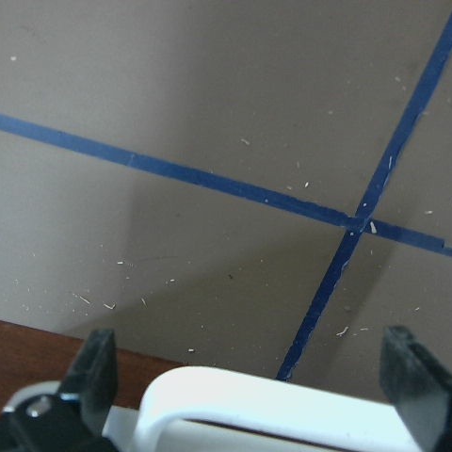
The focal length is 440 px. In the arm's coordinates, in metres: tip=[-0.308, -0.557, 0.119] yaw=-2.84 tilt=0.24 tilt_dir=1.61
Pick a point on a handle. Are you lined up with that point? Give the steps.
Handle: pixel (264, 404)
Going straight down, the gripper lands at: (250, 204)
Gap right in the image ≈ 0.007 m
Gap up in the image ≈ -0.046 m
Image right, in the arm's axes = (cos(yaw), sin(yaw)) = (cos(-2.84), sin(-2.84)) = (-0.955, -0.297)
Image up, in the arm's axes = (-sin(yaw), cos(yaw)) = (0.297, -0.955)
Move = gap right · image right + gap up · image up = 0.007 · (-0.955, -0.297) + (-0.046) · (0.297, -0.955) = (-0.020, 0.042) m
Goal = tip + move = (-0.308, -0.557) + (-0.020, 0.042) = (-0.328, -0.515) m
Distance to move = √((-0.020)² + 0.042²) = 0.047 m
Lined up (within 0.02 m)? 0.047 ≥ 0.02, so no
